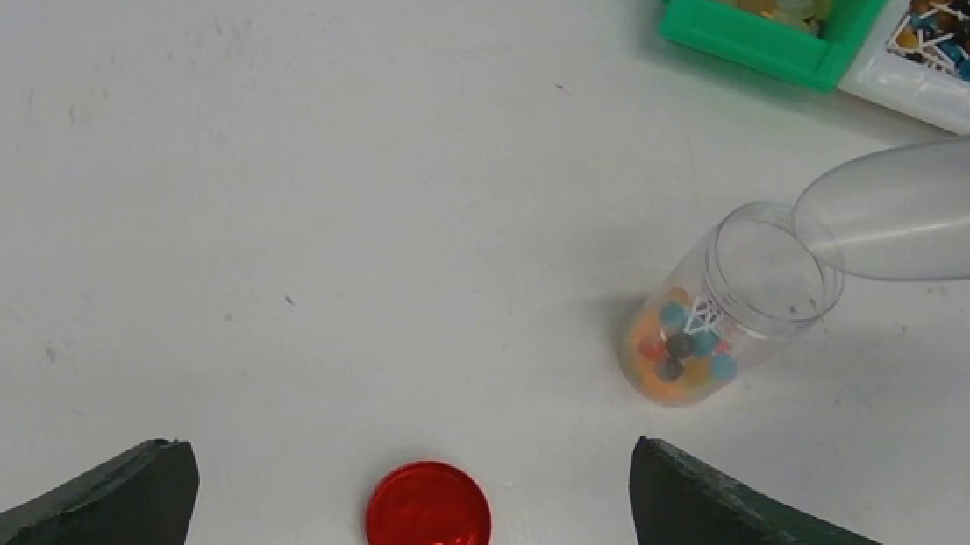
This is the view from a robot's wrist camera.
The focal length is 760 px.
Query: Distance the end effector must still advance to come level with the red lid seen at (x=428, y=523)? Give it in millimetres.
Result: 109 millimetres or so.
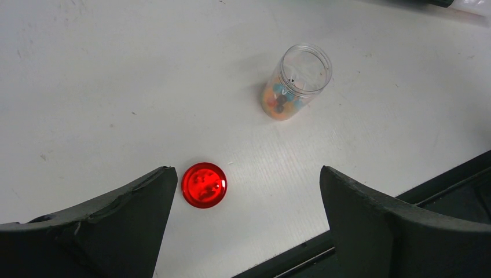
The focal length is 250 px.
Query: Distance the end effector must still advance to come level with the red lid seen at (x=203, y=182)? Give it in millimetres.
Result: 104 millimetres or so.
